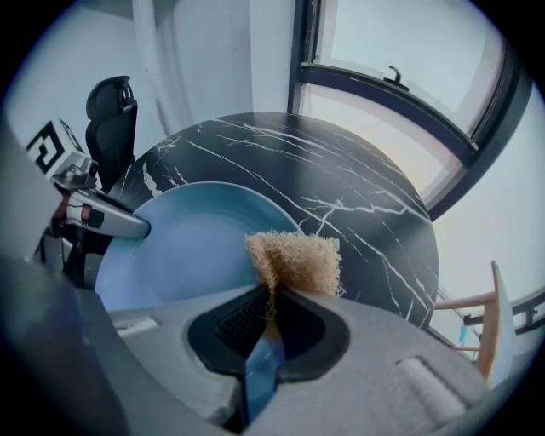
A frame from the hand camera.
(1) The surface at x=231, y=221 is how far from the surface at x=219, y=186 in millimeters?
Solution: 45 millimetres
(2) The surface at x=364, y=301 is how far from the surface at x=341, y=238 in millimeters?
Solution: 77 millimetres
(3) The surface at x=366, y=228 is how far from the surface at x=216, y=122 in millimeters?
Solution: 554 millimetres
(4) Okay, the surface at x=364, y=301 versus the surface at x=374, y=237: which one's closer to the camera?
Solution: The surface at x=364, y=301
